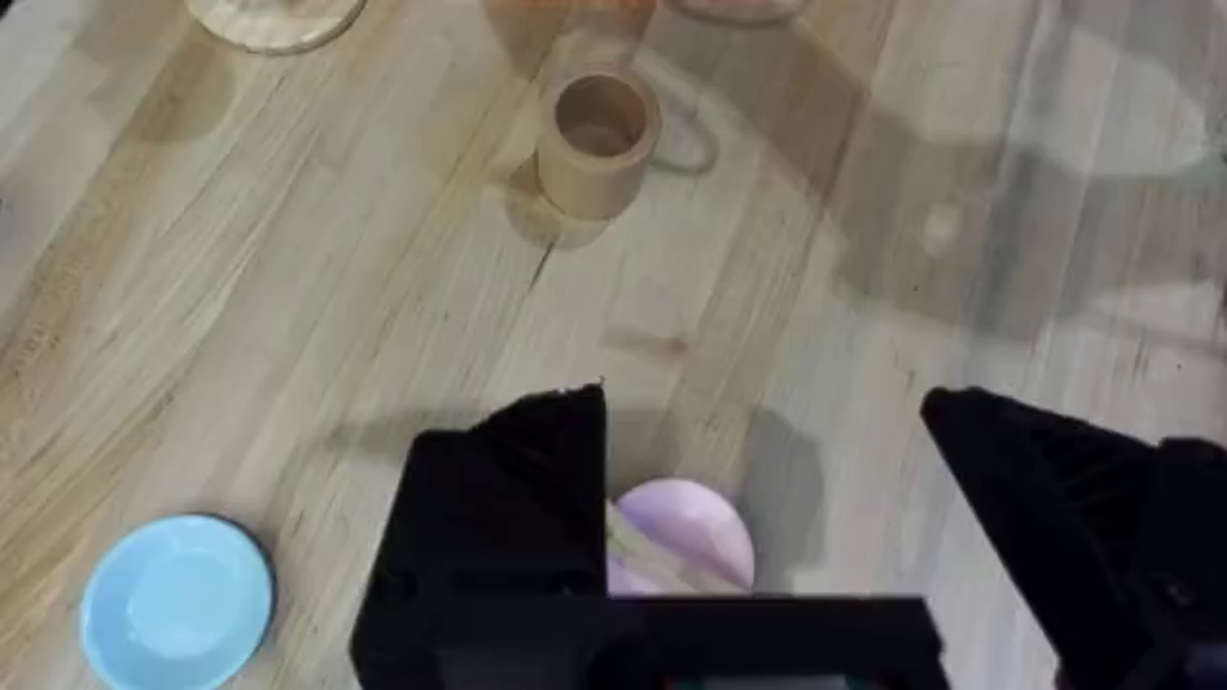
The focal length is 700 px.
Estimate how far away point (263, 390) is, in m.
0.343
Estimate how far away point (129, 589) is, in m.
0.312
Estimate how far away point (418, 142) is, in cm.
38.0
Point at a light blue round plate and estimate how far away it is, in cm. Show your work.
Position in the image: (177, 602)
Edge pixels: (81, 601), (275, 601)
Span in pixels = 275 - 81 = 194 px
True span ≈ 8.1 cm
Distance = focal length * true span / span in pixels = 700 * 8.1 / 194 = 29.2 cm
